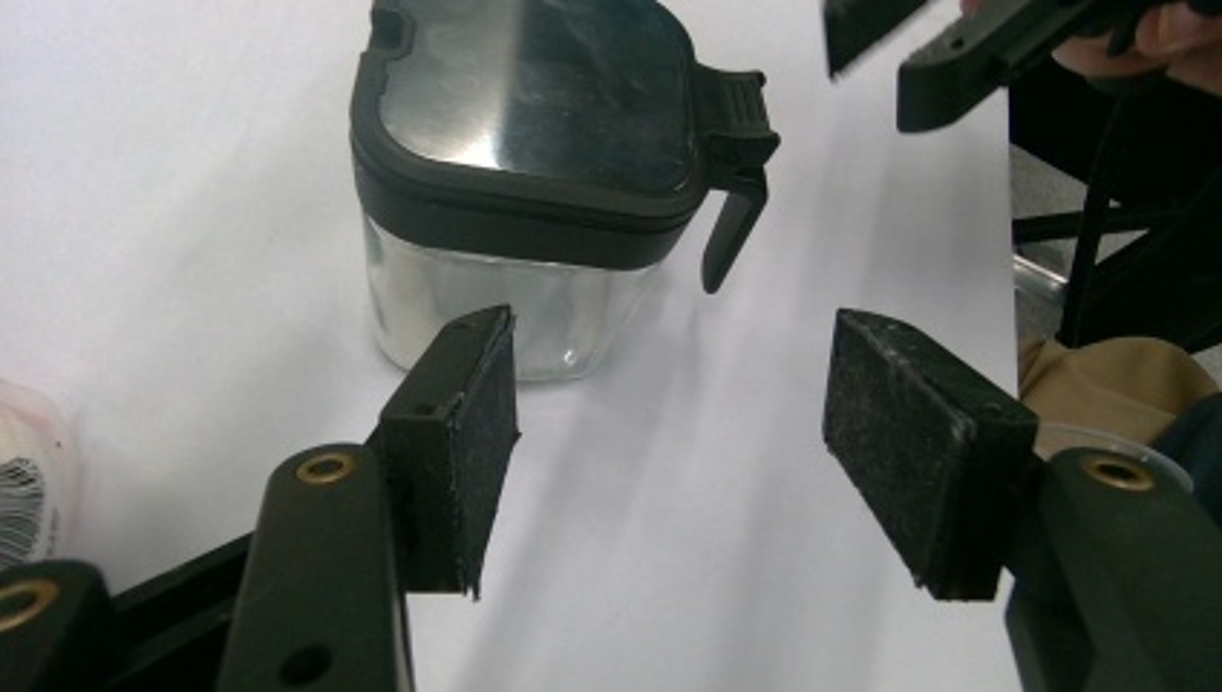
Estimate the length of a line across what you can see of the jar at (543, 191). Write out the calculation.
True span: about 9.4 cm
Endpoints: (358, 191), (765, 191)
Span in pixels = 765 - 358 = 407 px
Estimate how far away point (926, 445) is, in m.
0.075
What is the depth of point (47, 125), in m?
0.193
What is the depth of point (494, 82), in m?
0.128
